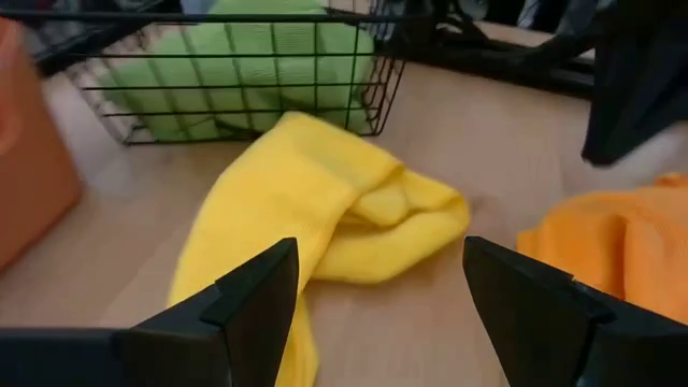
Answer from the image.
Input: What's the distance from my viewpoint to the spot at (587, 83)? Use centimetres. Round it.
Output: 41 centimetres
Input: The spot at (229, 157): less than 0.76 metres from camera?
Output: yes
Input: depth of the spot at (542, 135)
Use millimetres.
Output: 363 millimetres
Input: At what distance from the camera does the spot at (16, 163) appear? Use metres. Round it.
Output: 0.22 metres
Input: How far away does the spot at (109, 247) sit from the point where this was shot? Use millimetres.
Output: 245 millimetres
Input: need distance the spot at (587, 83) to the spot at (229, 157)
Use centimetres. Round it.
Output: 42 centimetres
